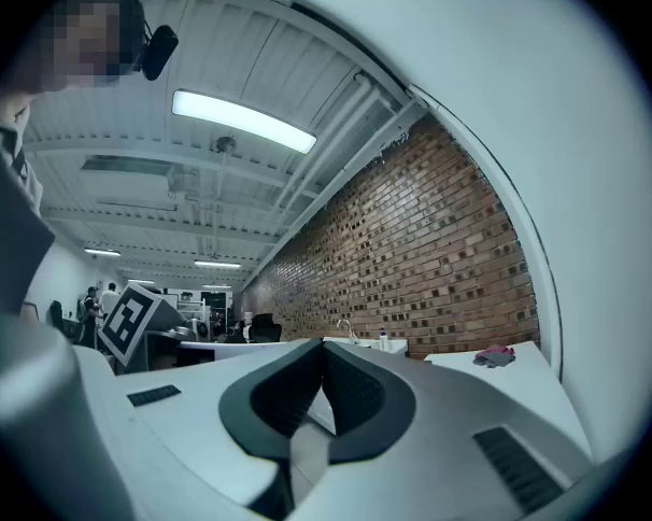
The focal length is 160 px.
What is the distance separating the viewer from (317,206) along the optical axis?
6.793 feet

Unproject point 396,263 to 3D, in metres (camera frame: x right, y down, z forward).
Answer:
(0.539, 0.021, 1.184)

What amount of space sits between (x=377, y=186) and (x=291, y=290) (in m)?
1.98

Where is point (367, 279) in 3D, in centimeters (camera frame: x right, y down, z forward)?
(36.3, 16.5, 139.3)

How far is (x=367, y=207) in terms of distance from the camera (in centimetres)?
145.9

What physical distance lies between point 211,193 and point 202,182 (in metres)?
0.20

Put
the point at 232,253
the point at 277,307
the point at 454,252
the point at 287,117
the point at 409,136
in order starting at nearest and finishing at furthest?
the point at 454,252 < the point at 409,136 < the point at 287,117 < the point at 277,307 < the point at 232,253

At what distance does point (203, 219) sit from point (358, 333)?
3.08 meters

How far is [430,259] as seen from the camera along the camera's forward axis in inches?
38.24

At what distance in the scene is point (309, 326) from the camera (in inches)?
81.65

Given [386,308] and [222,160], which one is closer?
[386,308]

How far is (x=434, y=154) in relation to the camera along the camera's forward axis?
3.111 feet

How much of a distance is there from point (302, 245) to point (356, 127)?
1689 millimetres

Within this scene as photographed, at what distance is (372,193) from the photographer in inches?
55.64

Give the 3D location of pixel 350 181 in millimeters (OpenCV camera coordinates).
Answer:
(266, -873, 1675)

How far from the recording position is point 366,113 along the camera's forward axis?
1.32m

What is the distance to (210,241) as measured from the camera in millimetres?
3189

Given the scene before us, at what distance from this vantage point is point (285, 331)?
266.8 centimetres

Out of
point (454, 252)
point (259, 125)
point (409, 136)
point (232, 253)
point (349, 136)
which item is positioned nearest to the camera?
point (454, 252)

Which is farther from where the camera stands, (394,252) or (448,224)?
(394,252)

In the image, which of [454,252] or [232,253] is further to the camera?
[232,253]

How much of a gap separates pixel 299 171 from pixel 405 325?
1781mm

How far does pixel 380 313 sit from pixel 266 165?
2.08 m
